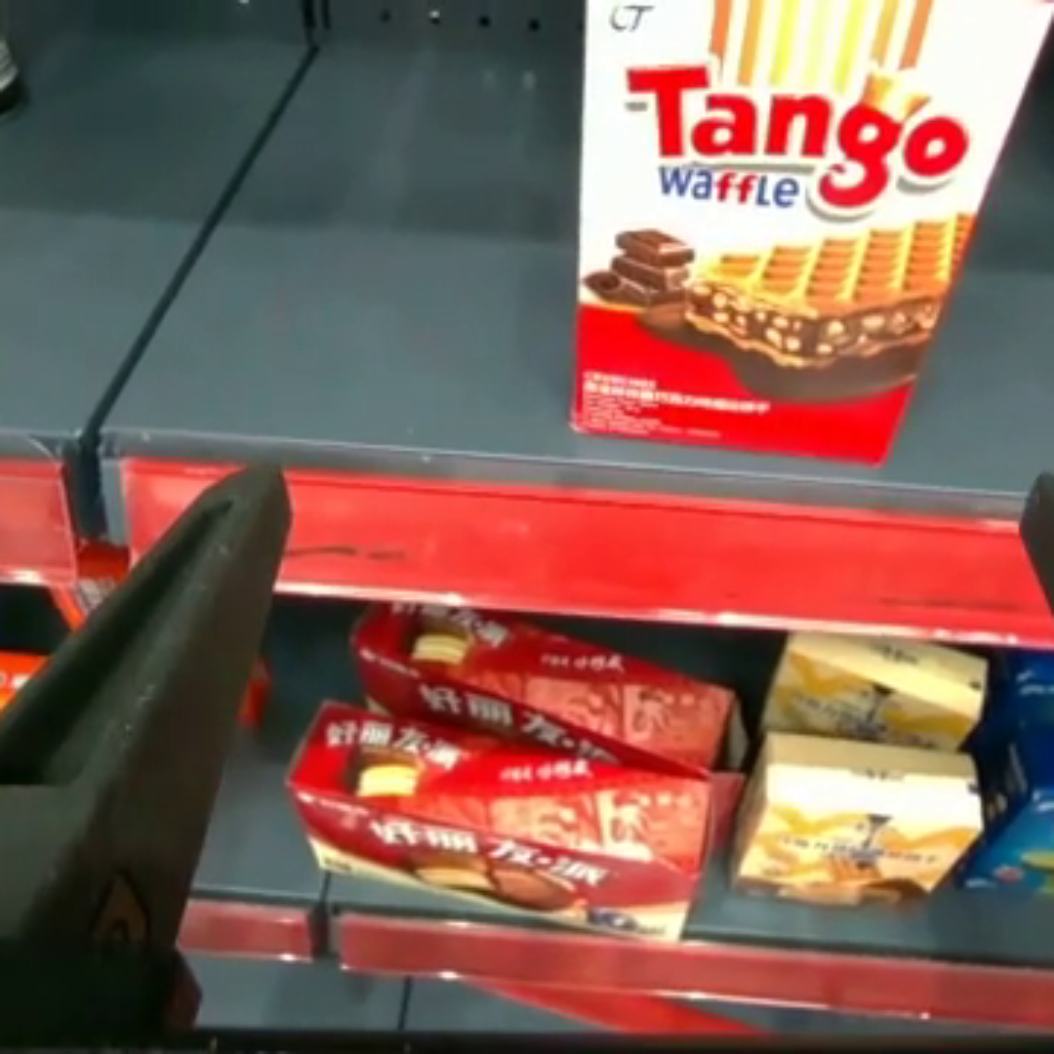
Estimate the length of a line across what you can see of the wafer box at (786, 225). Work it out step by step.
Physical size: about 9.9 cm
Edge pixels: (580, 217), (969, 233)
Size in pixels = sqrt((969 - 580)^2 + (233 - 217)^2) = 389 px
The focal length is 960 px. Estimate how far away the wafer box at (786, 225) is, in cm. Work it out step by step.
Distance from the camera = focal length * physical size / size in pixels = 960 * 9.9 / 389 = 24.4 cm
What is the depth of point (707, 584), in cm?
30.8
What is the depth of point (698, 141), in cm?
23.0
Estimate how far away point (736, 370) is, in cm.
28.2
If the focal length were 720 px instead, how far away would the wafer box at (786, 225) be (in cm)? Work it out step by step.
Distance from the camera = focal length * physical size / size in pixels = 720 * 9.9 / 389 = 18.3 cm
